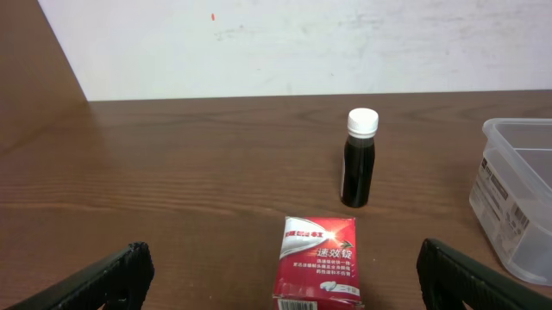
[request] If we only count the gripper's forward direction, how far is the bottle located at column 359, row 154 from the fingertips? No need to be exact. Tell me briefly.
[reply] About 8 in, forward only.
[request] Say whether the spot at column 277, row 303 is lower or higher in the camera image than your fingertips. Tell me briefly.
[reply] In the camera image, the spot at column 277, row 303 appears lower than the fingertips.
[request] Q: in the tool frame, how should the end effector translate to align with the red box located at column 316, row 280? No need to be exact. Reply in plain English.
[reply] 1 in right and 4 in down to line up with the red box located at column 316, row 280.
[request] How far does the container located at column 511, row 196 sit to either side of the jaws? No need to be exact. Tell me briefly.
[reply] Approximately 8 in right.
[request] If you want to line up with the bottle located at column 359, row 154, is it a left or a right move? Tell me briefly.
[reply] Right, judging by the image.
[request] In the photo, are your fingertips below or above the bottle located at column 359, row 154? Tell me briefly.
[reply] The fingertips appear below the bottle located at column 359, row 154 in the photo.
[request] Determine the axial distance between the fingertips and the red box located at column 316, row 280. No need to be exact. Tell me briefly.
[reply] Looks like 3 in.
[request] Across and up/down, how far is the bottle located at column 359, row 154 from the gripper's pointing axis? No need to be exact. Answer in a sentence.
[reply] Aligning the claw with the bottle located at column 359, row 154 in the gripper's frame takes 3 in right and 2 in down.
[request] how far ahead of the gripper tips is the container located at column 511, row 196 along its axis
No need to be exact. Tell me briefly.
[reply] Approximately 5 in.
